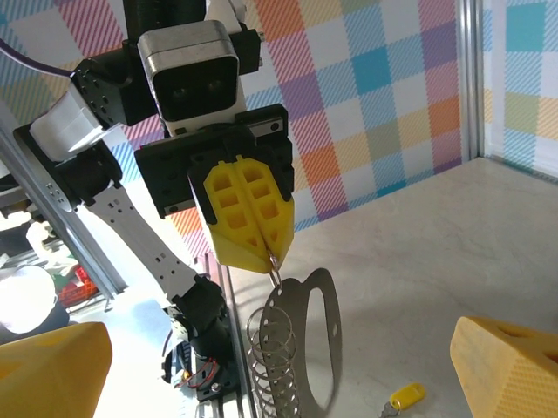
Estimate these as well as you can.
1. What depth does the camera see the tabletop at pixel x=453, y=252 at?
0.633m
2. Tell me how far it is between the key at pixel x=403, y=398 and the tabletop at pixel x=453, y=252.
0.303m
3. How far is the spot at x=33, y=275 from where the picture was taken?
0.669m
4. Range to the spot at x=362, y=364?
0.504m
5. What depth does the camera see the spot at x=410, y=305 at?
0.567m
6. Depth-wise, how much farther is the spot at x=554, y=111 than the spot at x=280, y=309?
0.512m
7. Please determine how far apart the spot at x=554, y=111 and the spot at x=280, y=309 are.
0.798m
